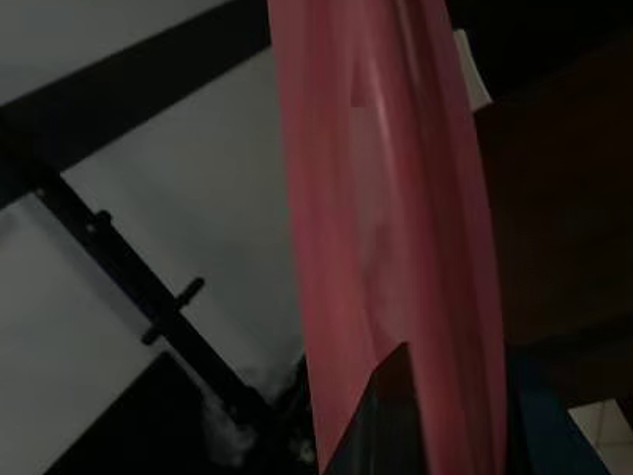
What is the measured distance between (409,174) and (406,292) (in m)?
0.013

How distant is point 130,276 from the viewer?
1.478m

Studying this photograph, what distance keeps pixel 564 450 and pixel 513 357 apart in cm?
1.6

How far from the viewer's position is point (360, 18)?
7.3 cm

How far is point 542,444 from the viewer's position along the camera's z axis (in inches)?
2.77

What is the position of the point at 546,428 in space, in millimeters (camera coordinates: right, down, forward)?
(27, 23, 72)

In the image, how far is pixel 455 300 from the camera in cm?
6.9

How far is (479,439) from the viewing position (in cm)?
6.8

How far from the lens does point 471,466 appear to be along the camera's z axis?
6.7cm

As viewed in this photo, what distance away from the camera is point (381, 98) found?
69 mm

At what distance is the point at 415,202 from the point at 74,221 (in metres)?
1.475

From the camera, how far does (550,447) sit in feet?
0.230

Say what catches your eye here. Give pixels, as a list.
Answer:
- pink plate (385, 207)

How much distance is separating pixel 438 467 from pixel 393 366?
1.7 centimetres

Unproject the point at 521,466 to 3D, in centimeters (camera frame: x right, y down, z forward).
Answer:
(2.3, 2.6, 6.9)
